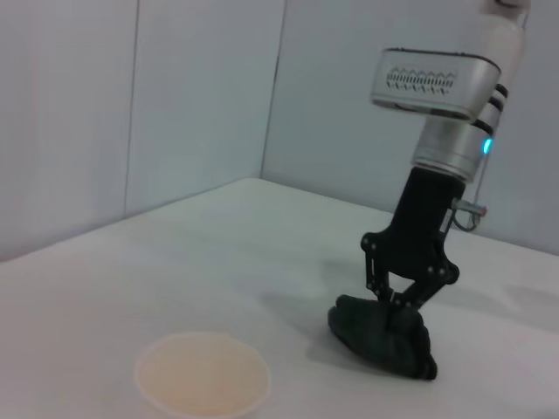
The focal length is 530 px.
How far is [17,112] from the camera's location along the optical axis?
51.6 centimetres

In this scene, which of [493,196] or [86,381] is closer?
[86,381]

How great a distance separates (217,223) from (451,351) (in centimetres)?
36.0

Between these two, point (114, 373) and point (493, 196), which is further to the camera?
point (493, 196)

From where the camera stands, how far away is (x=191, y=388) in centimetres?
30.3

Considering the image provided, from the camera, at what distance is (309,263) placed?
0.657 metres

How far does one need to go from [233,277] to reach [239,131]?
405 millimetres

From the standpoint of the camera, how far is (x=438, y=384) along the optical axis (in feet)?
1.477

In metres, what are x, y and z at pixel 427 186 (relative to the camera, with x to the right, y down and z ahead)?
(0.128, -0.022, 0.445)

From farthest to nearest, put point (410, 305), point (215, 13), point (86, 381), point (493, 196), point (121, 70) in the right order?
point (493, 196) > point (215, 13) > point (121, 70) > point (410, 305) > point (86, 381)

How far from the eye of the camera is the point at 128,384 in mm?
387

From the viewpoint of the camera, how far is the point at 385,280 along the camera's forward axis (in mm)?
487

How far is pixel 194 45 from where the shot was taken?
0.746m

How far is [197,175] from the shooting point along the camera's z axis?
83.9 centimetres

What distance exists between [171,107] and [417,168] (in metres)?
0.398

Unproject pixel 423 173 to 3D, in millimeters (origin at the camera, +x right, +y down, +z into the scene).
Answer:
(125, -33, 449)

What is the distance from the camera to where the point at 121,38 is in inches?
24.27

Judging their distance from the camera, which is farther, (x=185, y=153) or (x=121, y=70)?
(x=185, y=153)

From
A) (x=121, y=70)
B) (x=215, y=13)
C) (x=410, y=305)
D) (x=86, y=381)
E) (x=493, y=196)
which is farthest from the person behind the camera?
(x=493, y=196)

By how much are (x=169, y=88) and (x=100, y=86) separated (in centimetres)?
13.0

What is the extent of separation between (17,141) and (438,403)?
45.1 centimetres

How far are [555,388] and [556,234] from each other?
44.5cm

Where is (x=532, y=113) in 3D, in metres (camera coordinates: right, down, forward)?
(0.403, -0.155, 0.838)
